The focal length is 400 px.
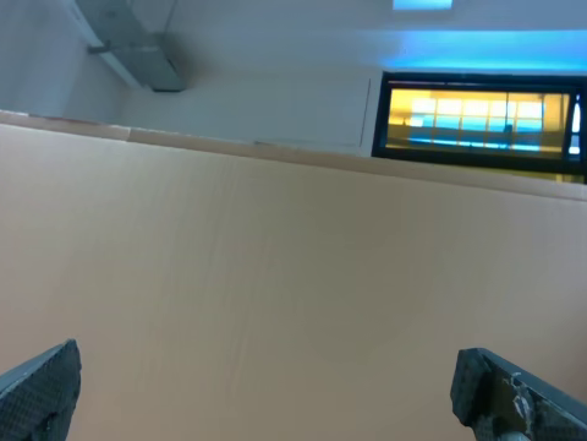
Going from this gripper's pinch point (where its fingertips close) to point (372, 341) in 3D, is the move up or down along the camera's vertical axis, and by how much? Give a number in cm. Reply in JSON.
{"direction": "down", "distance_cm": 16.7}

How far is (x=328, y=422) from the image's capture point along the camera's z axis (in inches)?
25.20

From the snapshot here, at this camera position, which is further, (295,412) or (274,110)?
(274,110)

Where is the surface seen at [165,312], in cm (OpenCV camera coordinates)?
(-24.0, 17.3, 73.3)

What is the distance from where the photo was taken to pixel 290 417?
649 millimetres

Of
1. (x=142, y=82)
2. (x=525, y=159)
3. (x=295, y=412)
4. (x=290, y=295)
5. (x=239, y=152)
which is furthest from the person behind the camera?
(x=142, y=82)

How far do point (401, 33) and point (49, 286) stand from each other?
102.24 inches

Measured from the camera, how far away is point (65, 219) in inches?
32.36

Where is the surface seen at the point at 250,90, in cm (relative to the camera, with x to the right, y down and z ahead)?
(-34.1, -101.6, 307.6)

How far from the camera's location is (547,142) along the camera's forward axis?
258.7 centimetres

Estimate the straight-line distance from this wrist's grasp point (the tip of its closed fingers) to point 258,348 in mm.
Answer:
627

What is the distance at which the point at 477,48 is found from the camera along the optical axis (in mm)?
2628

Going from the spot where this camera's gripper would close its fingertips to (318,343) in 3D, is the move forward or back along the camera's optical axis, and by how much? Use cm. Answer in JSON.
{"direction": "forward", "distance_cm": 58.5}

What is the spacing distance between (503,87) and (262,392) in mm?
2776

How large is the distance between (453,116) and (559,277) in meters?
2.292

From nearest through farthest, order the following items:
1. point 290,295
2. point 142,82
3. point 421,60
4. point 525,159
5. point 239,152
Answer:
point 290,295, point 239,152, point 525,159, point 421,60, point 142,82

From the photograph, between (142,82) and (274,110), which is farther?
(142,82)

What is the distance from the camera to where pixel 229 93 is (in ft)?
10.174

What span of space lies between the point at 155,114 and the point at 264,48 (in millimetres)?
1025

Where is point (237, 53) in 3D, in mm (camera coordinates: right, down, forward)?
(-433, -1292, 3041)

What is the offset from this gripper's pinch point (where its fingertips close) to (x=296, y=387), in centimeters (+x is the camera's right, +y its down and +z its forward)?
(1.0, 24.4, 56.8)

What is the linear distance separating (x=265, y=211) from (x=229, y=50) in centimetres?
264.7

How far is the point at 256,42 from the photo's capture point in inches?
114.70

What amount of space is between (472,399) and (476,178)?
716 millimetres

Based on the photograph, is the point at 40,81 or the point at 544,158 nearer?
the point at 544,158

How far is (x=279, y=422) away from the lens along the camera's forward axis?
2.129 ft

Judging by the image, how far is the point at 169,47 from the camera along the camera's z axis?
3138 millimetres
